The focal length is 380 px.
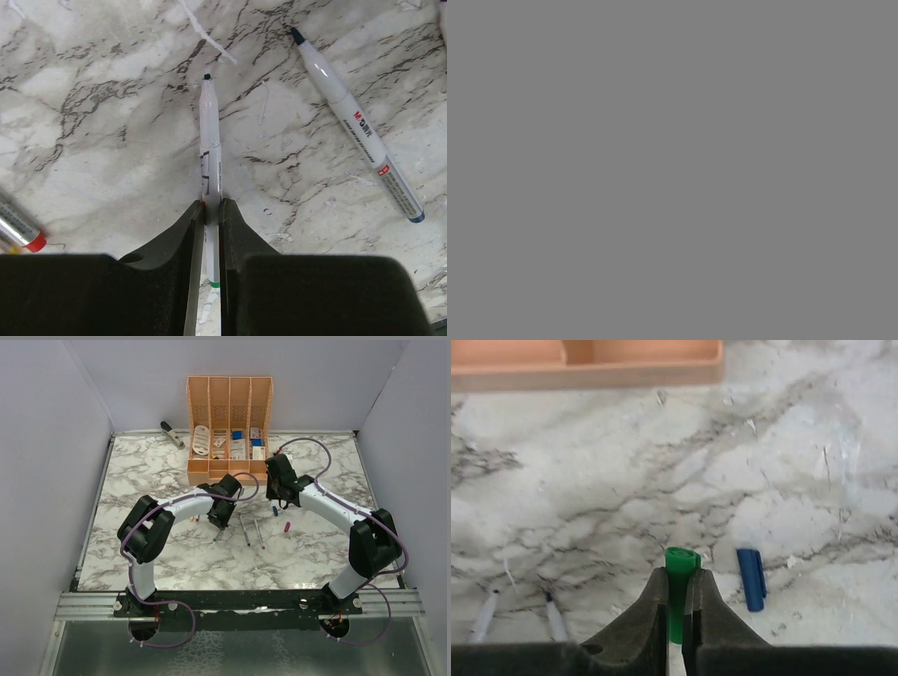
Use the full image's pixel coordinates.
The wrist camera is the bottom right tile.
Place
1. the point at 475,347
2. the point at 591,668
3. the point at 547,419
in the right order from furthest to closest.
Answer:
1. the point at 547,419
2. the point at 475,347
3. the point at 591,668

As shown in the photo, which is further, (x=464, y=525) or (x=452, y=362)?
(x=464, y=525)

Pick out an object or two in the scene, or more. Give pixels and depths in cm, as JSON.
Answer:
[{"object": "green cap", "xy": [678, 562], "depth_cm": 13.9}, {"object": "blue cap", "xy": [750, 578], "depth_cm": 23.1}]

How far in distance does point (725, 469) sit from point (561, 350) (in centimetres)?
11.3

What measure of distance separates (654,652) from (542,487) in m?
0.21

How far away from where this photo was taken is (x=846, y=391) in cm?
22.3

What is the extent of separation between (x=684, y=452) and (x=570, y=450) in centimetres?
7.4

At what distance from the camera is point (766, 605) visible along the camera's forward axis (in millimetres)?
241

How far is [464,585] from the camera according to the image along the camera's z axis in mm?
271

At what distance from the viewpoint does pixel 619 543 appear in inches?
9.92

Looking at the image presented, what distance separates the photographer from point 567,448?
0.25 metres

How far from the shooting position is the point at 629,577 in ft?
0.83

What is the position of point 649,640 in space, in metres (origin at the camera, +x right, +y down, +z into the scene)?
(-0.005, 0.028, 0.078)

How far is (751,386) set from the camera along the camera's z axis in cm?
23.1

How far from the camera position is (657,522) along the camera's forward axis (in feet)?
0.81

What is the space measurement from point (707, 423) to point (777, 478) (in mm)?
56

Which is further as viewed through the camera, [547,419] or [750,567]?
[547,419]

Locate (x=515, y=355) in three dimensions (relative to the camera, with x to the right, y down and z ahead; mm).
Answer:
(-91, -87, 225)
